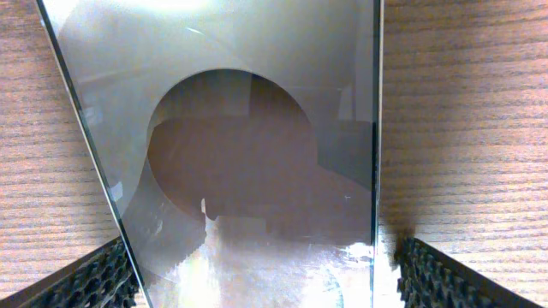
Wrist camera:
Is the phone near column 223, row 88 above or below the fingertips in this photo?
The phone near column 223, row 88 appears above the fingertips in the photo.
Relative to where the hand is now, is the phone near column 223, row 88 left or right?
Should be left.
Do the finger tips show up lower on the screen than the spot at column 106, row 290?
No.
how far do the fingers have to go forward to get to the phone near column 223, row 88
Around 0.6 centimeters to go.
